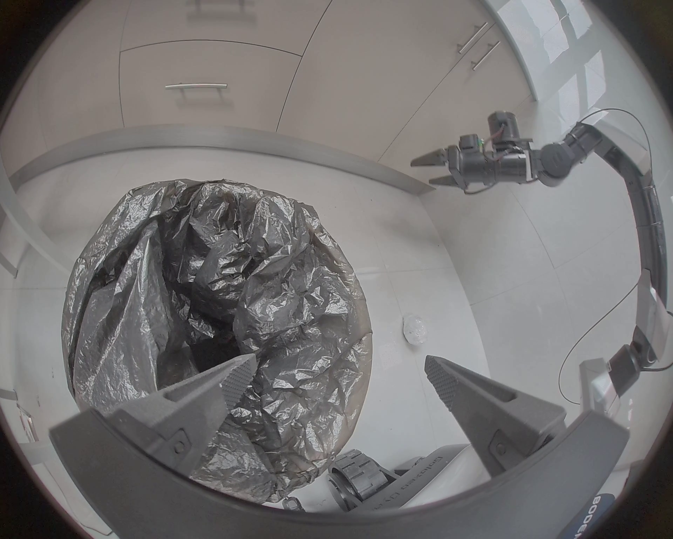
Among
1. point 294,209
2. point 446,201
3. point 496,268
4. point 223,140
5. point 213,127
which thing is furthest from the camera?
point 446,201

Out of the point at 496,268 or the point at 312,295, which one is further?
the point at 496,268

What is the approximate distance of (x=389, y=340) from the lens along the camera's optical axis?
43.8 cm

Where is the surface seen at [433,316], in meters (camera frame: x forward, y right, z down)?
(0.558, 0.328, 0.157)

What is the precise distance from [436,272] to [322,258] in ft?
2.166

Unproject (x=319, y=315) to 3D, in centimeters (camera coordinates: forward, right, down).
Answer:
(13.4, -1.3, 3.5)

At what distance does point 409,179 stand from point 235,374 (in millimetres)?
938

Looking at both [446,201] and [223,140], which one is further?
[446,201]

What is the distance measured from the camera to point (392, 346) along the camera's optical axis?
43.6cm

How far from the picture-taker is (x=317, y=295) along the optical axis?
0.140 m

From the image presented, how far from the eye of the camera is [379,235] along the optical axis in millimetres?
602

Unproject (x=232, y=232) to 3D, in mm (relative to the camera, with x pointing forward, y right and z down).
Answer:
(144, -91, -32)

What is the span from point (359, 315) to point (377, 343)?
32.4 cm

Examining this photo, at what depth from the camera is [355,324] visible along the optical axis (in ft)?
0.458

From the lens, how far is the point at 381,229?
621mm

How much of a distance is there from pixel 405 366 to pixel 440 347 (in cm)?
18.0

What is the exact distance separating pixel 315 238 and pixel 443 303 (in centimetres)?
63.8

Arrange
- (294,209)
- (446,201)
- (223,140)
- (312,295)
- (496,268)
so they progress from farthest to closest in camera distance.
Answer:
1. (446,201)
2. (496,268)
3. (223,140)
4. (294,209)
5. (312,295)

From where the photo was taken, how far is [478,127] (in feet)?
1.547

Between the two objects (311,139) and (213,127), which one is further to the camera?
(311,139)

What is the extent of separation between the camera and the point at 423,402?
39.5 centimetres

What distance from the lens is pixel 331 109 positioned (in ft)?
1.309

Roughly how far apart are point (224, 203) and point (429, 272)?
685 mm
